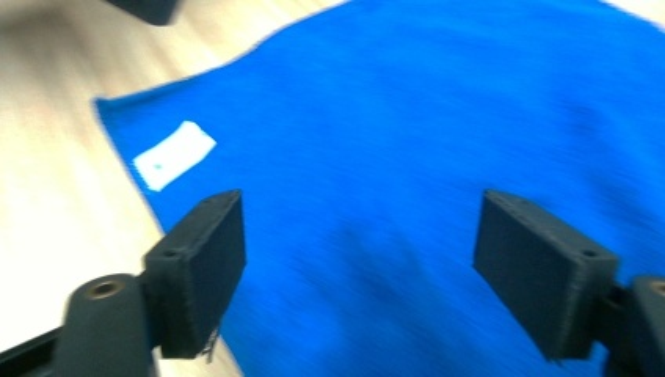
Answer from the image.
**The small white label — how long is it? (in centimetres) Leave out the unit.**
3.7

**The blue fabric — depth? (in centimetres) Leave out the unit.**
18.2

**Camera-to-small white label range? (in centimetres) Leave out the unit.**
17.2

